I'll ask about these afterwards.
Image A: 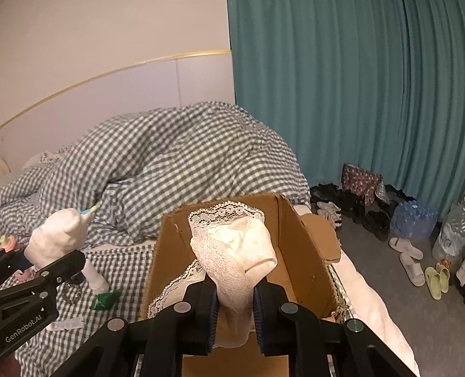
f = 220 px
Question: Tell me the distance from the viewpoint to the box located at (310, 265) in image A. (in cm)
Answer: 29.9 centimetres

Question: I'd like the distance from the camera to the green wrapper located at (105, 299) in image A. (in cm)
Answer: 36.5 centimetres

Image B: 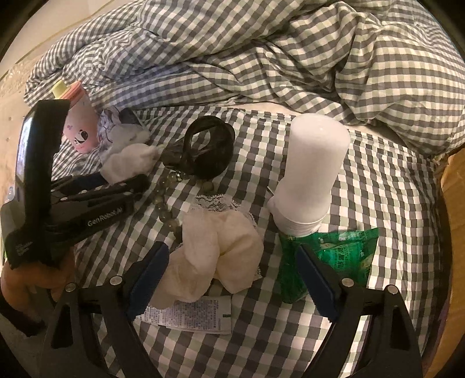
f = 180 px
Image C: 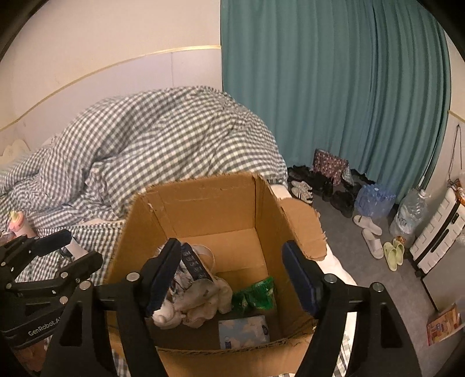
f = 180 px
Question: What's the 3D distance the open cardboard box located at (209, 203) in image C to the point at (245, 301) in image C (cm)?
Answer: 19.7 centimetres

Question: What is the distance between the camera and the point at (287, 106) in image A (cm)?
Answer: 140.3 centimetres

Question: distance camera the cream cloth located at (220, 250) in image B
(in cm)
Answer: 10.9 centimetres

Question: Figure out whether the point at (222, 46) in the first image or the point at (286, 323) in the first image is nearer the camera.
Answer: the point at (286, 323) in the first image

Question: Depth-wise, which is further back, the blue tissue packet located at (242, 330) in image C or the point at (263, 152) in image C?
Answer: the point at (263, 152) in image C

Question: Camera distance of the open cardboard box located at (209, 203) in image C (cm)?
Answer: 35.3 centimetres

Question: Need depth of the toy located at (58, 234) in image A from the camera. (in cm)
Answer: 12.6 centimetres

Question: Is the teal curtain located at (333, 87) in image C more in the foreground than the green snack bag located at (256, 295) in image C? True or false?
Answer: false

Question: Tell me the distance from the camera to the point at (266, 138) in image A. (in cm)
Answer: 66.6 centimetres

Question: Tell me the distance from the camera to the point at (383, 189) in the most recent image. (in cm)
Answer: 119.9 centimetres

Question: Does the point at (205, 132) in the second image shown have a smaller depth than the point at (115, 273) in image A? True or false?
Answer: true

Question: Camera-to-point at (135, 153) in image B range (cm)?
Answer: 16.5 centimetres

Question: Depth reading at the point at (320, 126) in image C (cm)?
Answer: 148.0 centimetres

